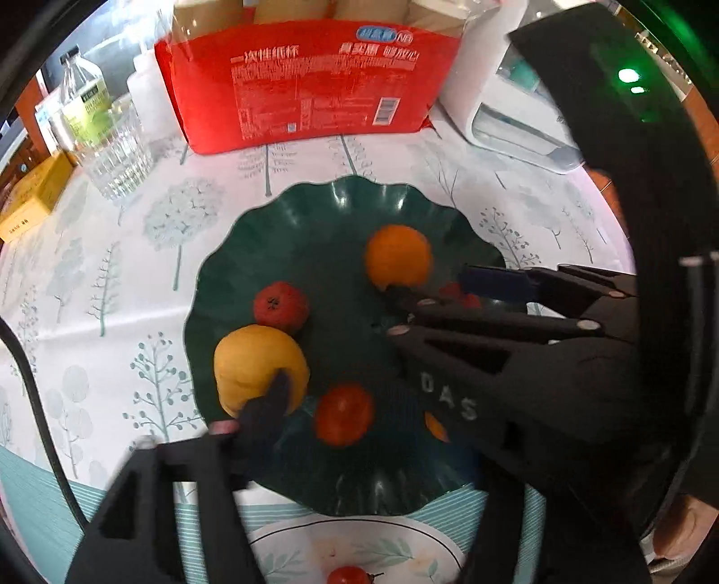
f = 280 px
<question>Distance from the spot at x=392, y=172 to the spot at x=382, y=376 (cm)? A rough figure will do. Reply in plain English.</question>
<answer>The estimated distance from the spot at x=392, y=172 to the spot at x=382, y=376 is 20 centimetres.</answer>
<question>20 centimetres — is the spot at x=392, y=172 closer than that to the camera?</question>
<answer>nope</answer>
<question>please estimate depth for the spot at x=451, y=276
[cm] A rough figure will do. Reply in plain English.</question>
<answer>The spot at x=451, y=276 is at a depth of 21 centimetres.</answer>
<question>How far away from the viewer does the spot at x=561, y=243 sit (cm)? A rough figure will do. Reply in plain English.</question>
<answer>Seen from the camera, the spot at x=561, y=243 lies at a depth of 27 centimetres.</answer>
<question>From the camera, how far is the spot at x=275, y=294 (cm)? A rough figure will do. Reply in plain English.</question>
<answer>The z-distance from the camera to the spot at x=275, y=294 is 16 centimetres.</answer>
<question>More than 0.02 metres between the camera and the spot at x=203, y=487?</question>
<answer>yep</answer>
